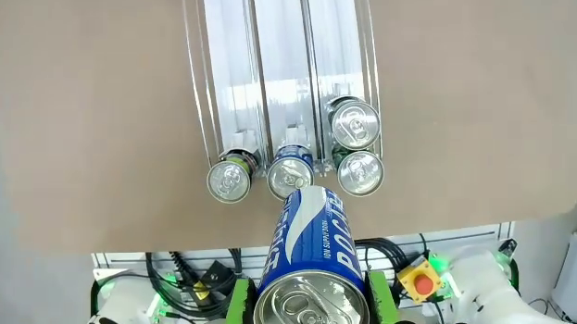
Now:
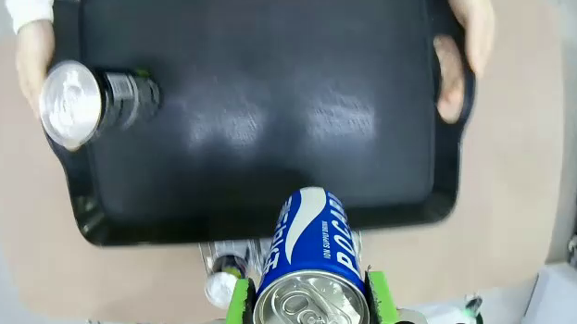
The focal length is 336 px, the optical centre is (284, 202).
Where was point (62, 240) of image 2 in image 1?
[69, 163]
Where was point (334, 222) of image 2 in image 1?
on the gripper
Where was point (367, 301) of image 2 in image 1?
on the gripper
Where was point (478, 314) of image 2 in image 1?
[512, 260]
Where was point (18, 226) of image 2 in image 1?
[26, 155]
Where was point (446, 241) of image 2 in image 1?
[476, 156]
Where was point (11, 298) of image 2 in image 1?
[31, 268]
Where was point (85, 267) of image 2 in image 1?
[91, 191]
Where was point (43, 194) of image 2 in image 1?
[52, 117]
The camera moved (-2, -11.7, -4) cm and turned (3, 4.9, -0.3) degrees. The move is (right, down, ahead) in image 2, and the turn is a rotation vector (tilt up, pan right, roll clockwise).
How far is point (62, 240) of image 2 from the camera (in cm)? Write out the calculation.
In image 1: (69, 163)
Lens distortion: too large to triangulate
Estimated depth: about 53.3 cm
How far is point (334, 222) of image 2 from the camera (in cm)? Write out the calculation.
In image 1: it moves with the camera, so can't triangulate
Estimated depth: about 17.9 cm
